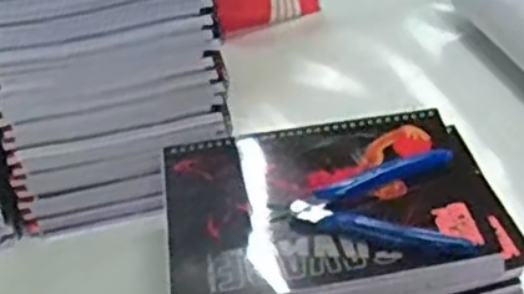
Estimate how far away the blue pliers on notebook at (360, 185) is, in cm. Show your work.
Endpoints: (287, 213), (451, 159)
Physical span ≈ 11.2 cm
Span in the image = sqrt((451 - 287)^2 + (213 - 159)^2) = 173 px
Focal length ≈ 820 px
Depth = focal length * physical span / span in the image = 820 * 11.2 / 173 = 53.1 cm
